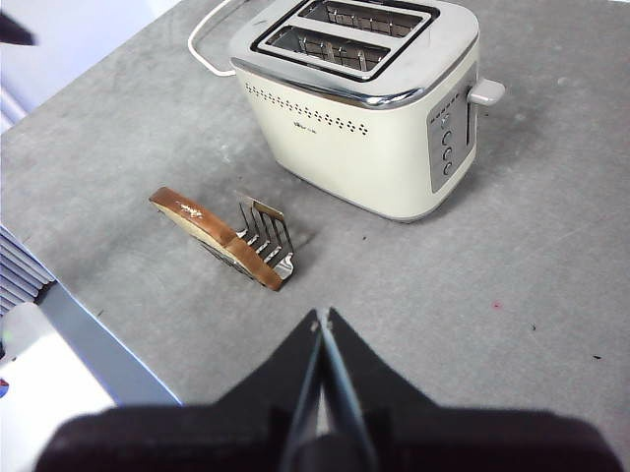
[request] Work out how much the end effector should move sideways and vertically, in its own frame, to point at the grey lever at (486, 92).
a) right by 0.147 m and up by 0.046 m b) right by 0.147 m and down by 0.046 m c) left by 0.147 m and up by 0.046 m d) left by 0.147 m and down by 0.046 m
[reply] a
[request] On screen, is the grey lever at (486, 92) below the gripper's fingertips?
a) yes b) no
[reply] b
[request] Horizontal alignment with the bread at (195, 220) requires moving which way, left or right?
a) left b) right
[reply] a
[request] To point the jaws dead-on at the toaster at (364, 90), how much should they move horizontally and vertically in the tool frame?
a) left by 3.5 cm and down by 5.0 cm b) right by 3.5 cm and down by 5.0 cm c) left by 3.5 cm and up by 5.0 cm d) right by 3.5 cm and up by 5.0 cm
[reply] d
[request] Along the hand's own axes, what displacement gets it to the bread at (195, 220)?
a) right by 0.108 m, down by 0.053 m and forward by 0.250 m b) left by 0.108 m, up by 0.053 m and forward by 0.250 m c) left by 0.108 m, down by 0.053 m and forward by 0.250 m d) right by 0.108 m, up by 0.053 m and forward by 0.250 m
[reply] c
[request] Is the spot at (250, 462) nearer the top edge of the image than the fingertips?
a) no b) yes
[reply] a
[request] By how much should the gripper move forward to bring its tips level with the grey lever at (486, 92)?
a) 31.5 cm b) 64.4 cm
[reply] a
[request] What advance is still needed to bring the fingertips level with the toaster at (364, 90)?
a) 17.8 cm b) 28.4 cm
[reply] b
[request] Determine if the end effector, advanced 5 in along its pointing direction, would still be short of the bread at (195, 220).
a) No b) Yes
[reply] b
